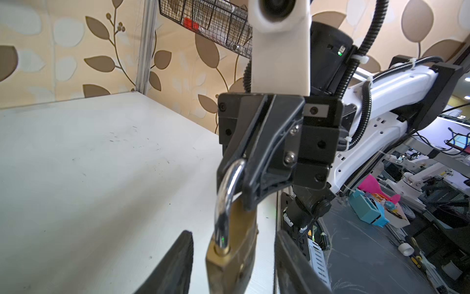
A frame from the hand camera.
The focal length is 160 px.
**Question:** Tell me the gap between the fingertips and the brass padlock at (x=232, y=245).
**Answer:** About 0.022 meters.

